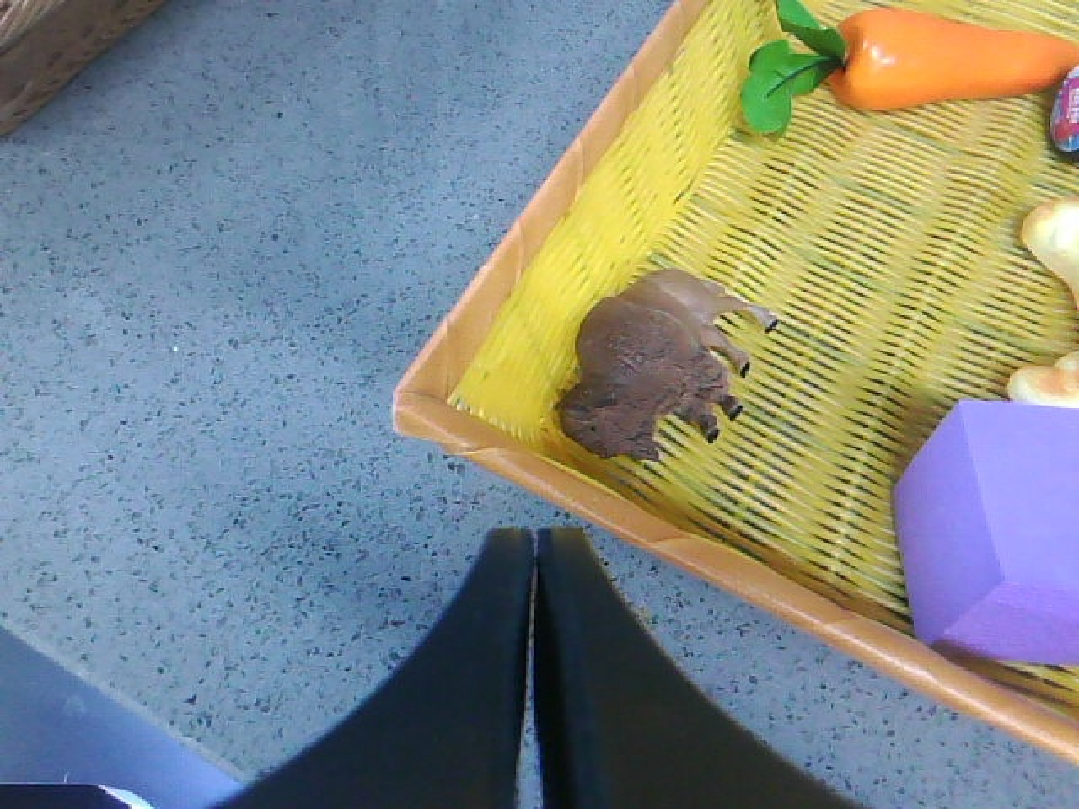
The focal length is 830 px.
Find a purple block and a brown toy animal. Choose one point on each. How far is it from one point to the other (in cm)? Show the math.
Purple block: at (995, 531), depth ≈ 22.8 cm
Brown toy animal: at (654, 363), depth ≈ 27.8 cm
Difference across the image ≈ 9.8 cm
Depth difference = 27.8 - 22.8 = 5.0 cm
Total distance = √(difference across the image² + depth difference²) = √(9.8² + 5.0²) = 11.0 cm
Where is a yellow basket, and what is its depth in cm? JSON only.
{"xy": [506, 442], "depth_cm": 22.0}
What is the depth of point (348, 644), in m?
0.271
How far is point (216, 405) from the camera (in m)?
0.309
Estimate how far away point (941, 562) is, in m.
0.254
